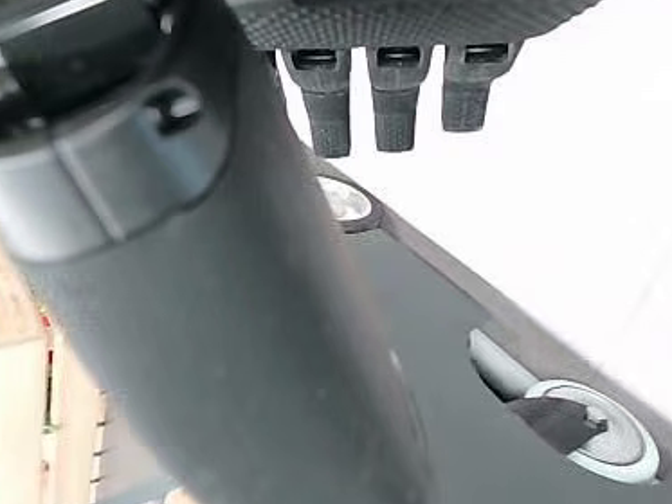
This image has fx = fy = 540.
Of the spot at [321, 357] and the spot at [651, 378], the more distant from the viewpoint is the spot at [651, 378].
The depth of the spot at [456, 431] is 56 cm.
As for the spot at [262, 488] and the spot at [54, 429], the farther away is the spot at [54, 429].
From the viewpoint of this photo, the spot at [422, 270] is 80 cm away.
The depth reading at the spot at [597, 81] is 57 cm.
